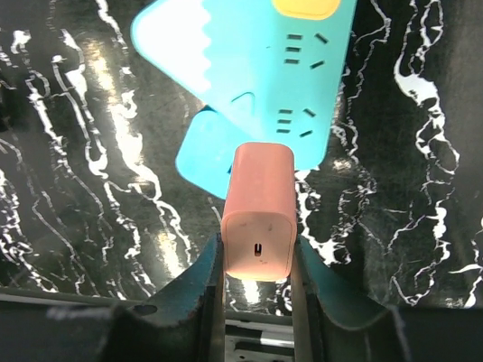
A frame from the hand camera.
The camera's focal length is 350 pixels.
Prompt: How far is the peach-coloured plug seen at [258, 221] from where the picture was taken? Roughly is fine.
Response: ~13 centimetres

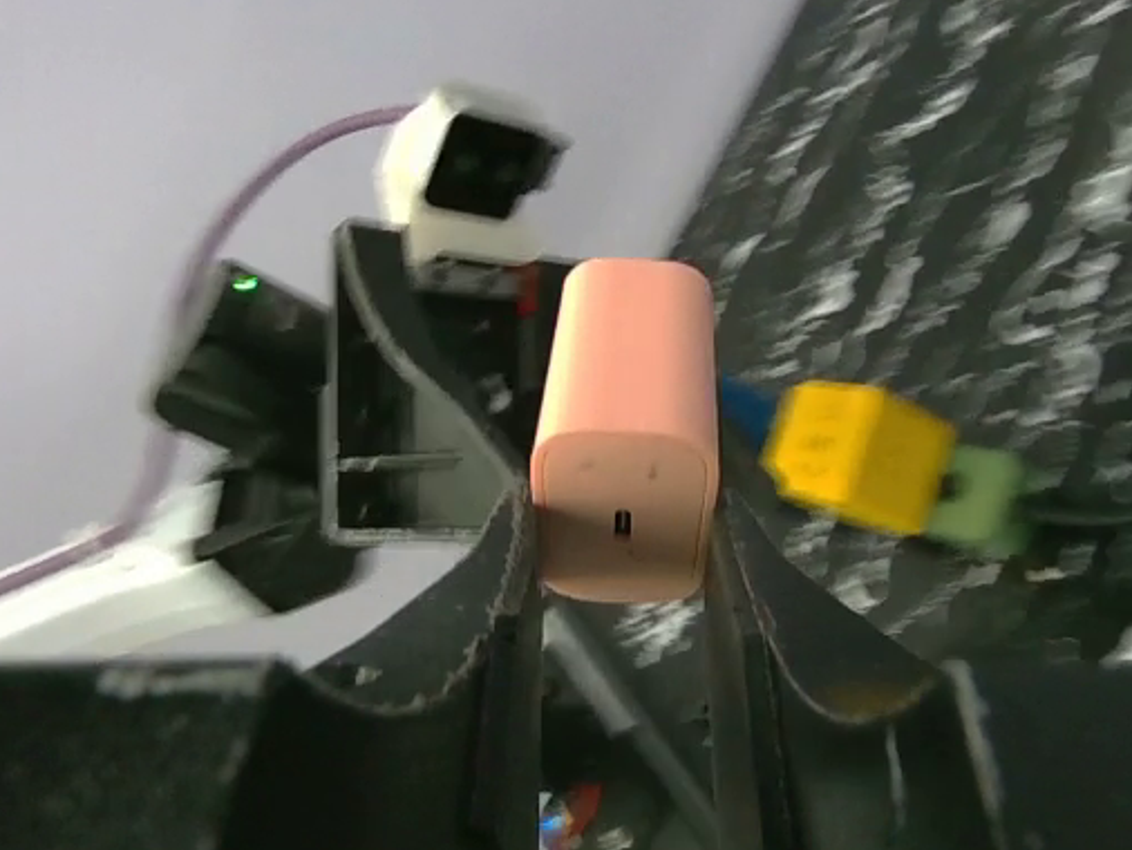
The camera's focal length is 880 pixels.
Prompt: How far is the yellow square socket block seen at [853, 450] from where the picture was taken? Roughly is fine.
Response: ~42 centimetres

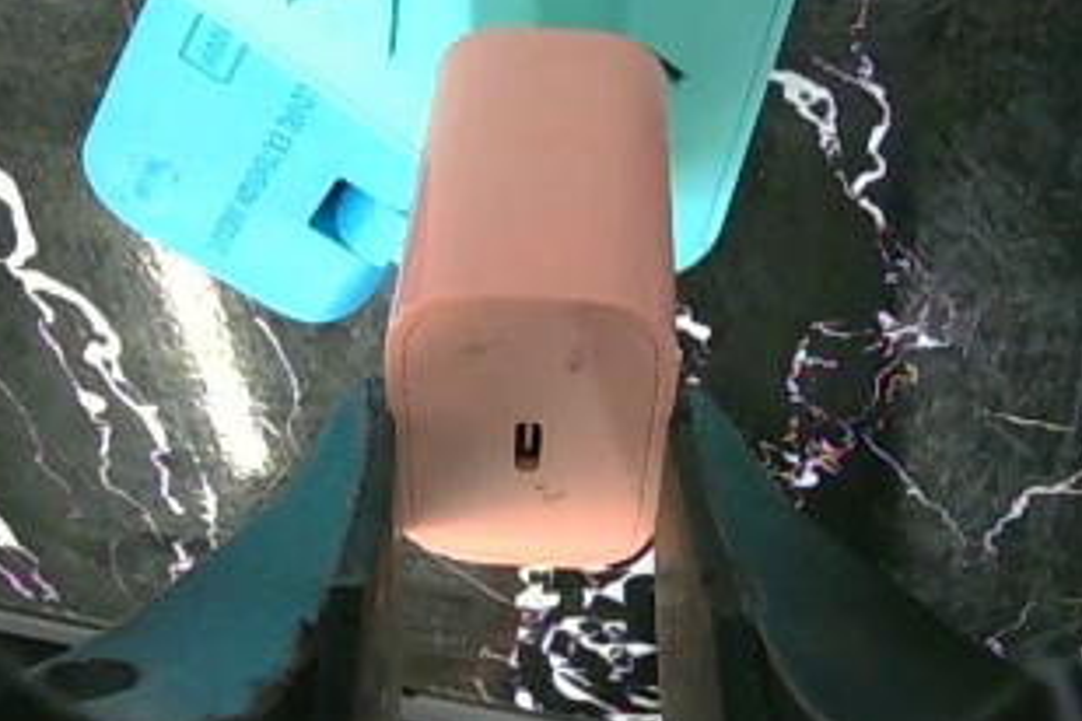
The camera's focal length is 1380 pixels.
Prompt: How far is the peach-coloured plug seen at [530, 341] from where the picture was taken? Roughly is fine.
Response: ~13 centimetres

